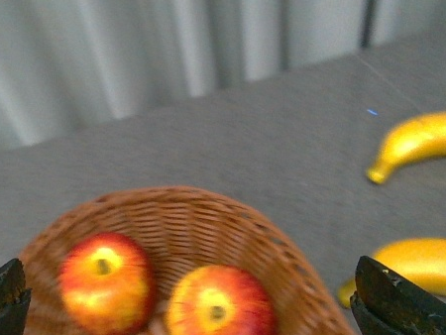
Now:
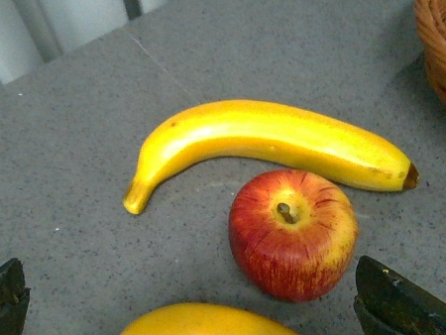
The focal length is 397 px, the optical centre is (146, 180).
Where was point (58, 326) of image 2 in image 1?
[312, 244]
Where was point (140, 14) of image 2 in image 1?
[369, 47]
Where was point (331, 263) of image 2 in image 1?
out of view
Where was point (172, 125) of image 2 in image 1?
[420, 123]
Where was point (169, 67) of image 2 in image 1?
[401, 89]
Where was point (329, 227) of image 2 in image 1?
out of view
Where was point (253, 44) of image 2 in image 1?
out of view
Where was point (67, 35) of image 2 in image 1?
[306, 55]
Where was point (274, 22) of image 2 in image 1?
out of view
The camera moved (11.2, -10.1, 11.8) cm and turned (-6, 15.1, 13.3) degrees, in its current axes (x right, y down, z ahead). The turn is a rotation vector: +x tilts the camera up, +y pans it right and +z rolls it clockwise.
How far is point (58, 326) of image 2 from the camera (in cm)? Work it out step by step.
In image 1: (312, 244)
Lens distortion: small
With the camera's turn undone = (312, 244) rotated by (6, -15.1, -13.3) degrees = (204, 174)
Parallax in y = 174 - 326 = -152 px
Pixels from centre = 174 - 180 = -6 px
Depth = (focal length * move down - pixels from centre * move ahead) / parallax = (397 * (-10.1) - (-6) * 11.8) / (-152) = (-4009.7 - (-70.8)) / (-152) = -3938.9 / (-152) = 25.9 cm
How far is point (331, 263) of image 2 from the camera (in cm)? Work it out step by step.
In image 1: out of view, so can't triangulate
Depth ~ 19.4 cm
